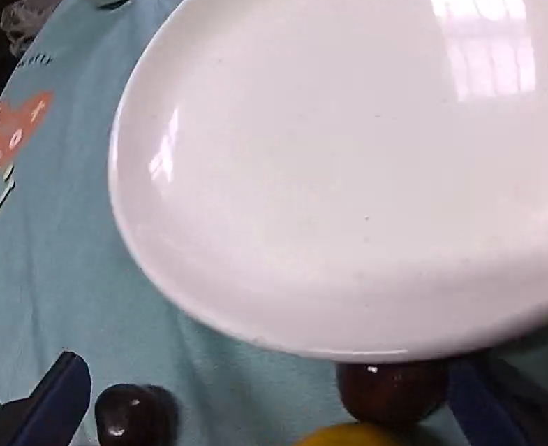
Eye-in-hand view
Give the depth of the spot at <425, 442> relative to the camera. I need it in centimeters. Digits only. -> 10.7
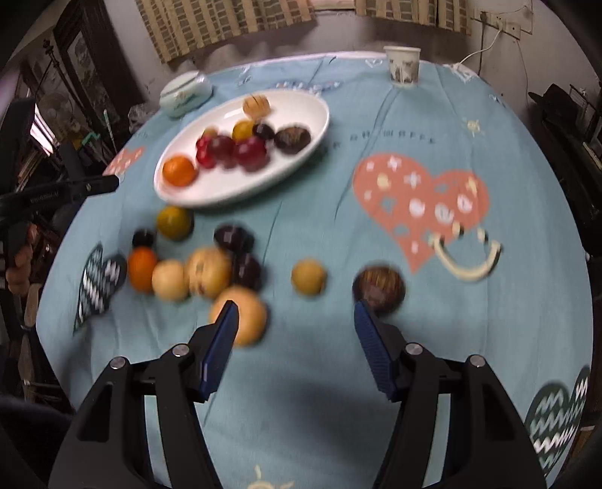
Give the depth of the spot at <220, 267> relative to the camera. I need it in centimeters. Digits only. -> 18.2
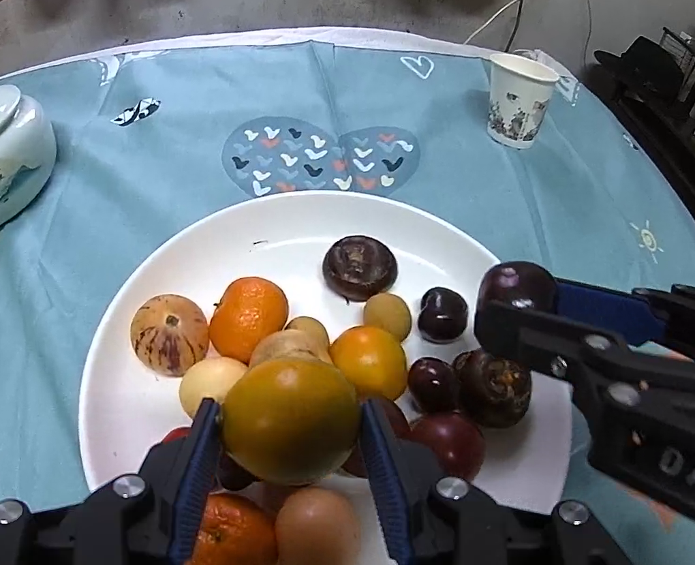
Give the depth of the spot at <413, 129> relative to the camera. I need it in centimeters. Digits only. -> 37.2
